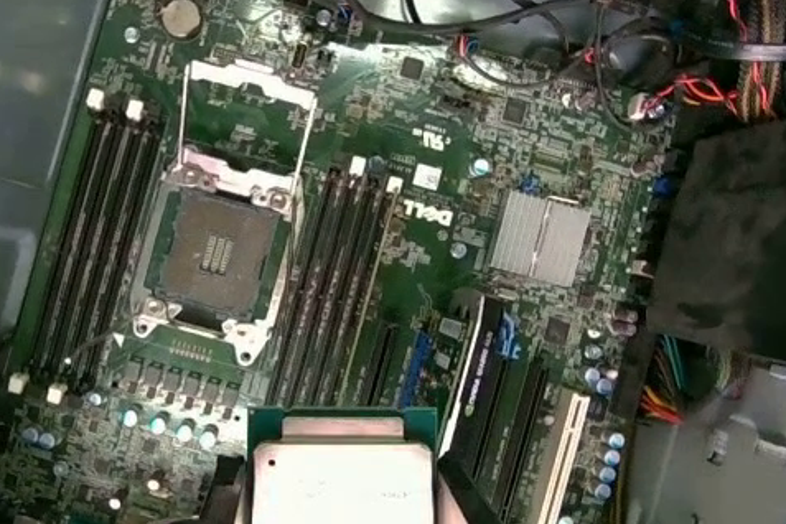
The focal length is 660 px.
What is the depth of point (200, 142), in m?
0.34
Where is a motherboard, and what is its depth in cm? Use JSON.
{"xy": [307, 215], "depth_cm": 34.0}
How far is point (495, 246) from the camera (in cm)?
33.2
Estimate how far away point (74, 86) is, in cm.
33.2
